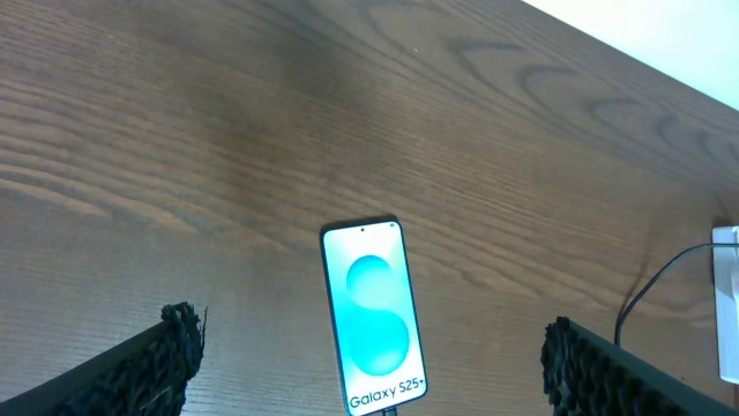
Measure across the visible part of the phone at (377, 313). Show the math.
Physical size ~ 7.3 cm
Edge pixels: (333, 321), (414, 308)
Size in the image = sqrt((414 - 333)**2 + (321 - 308)**2) = 82 px
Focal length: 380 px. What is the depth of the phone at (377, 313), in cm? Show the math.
Distance from the camera = focal length * physical size / size in the image = 380 * 7.3 / 82 = 33.8 cm
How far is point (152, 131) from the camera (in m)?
0.288
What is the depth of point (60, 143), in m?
0.265
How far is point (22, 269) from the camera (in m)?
0.247
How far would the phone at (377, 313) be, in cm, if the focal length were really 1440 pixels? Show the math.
Distance from the camera = focal length * physical size / size in the image = 1440 * 7.3 / 82 = 128.2 cm
